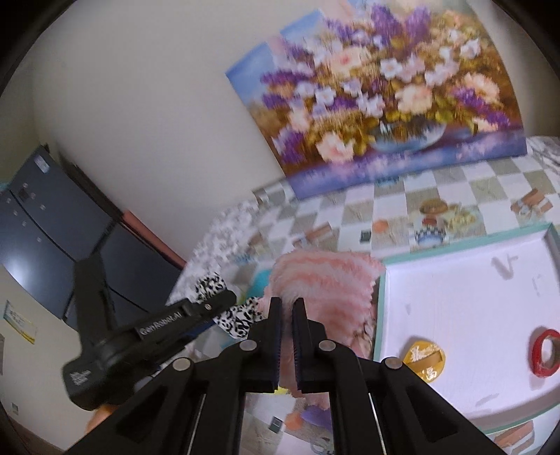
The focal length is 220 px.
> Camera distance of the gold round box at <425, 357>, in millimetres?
around 171 mm
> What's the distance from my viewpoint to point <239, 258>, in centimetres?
around 56.2 cm
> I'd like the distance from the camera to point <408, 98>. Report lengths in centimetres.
around 27.2 cm
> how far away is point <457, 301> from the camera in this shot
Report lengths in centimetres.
around 19.3 cm
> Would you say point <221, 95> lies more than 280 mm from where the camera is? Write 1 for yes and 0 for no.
1
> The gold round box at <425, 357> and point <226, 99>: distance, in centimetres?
around 68.7 cm
